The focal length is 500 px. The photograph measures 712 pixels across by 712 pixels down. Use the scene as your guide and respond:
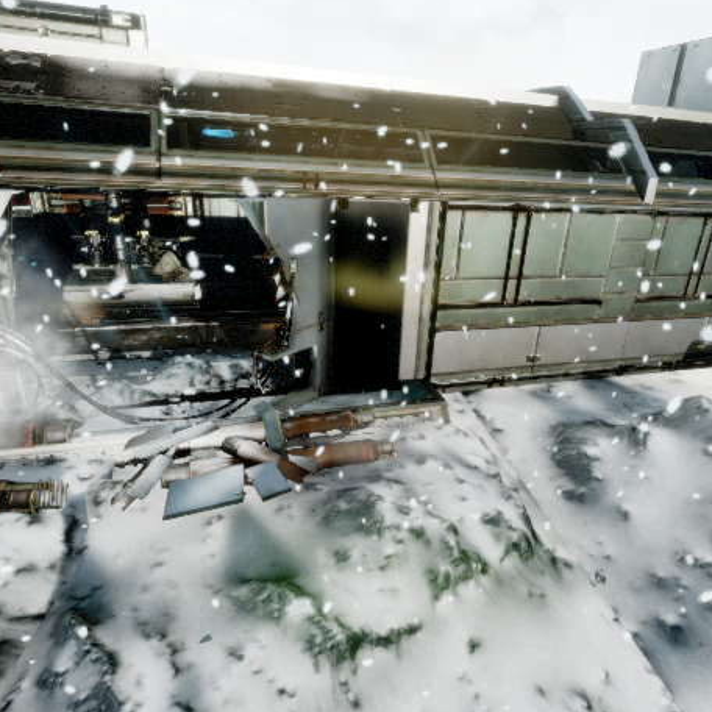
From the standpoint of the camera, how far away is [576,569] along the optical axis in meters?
5.23

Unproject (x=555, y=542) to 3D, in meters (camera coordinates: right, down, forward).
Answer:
(2.26, 2.10, 5.50)

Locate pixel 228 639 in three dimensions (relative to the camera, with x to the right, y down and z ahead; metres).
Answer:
(-0.96, 2.18, 3.92)

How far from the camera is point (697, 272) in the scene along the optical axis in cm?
823

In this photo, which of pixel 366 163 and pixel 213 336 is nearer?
pixel 366 163

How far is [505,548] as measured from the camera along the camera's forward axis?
4735 millimetres

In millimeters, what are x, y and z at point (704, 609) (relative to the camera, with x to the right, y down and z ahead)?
(3429, 2485, 4693)

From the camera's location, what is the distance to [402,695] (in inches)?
148

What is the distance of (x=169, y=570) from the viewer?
15.3ft

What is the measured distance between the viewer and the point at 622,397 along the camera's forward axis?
26.0 feet

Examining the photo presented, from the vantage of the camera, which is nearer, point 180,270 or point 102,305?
point 102,305

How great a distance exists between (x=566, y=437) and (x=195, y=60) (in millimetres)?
8050

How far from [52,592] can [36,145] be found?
15.7ft

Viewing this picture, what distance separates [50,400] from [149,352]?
297 centimetres

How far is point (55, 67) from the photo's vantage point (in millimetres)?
7319

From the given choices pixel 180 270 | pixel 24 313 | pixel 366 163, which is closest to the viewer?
pixel 366 163

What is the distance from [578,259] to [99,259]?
35.0 feet

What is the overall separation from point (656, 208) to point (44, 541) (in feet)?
29.7

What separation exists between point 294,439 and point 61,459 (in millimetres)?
2608

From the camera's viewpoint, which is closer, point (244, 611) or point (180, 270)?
point (244, 611)

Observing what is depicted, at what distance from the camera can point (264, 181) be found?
640 centimetres

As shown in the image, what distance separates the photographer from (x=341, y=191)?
21.7ft

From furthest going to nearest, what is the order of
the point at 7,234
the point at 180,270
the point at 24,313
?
the point at 180,270 → the point at 24,313 → the point at 7,234
